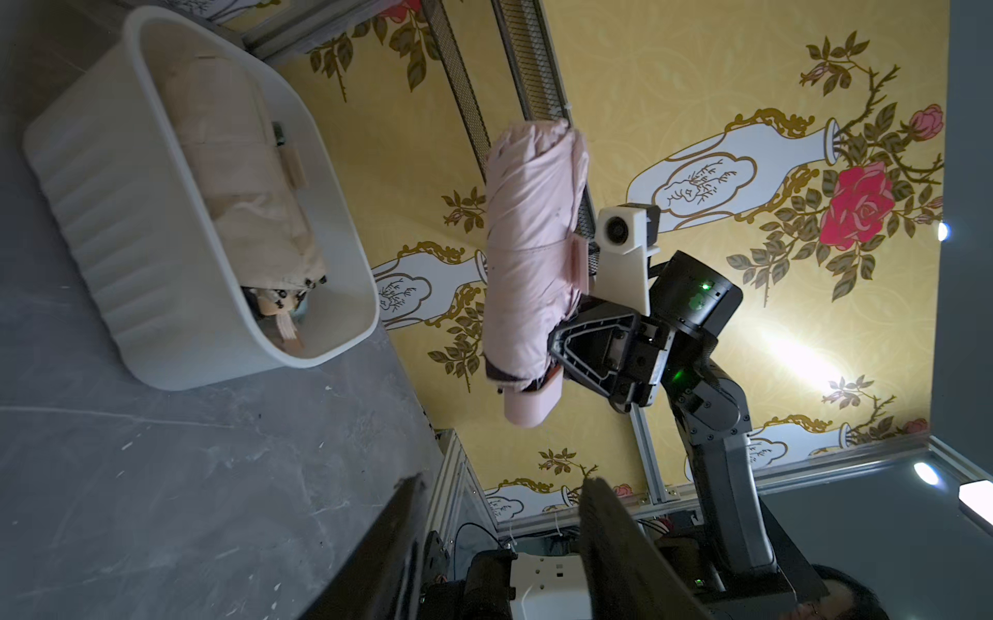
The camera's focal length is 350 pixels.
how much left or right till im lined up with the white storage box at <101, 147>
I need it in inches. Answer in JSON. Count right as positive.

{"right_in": -10.0}

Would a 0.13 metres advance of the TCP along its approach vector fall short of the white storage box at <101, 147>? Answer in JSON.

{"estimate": true}

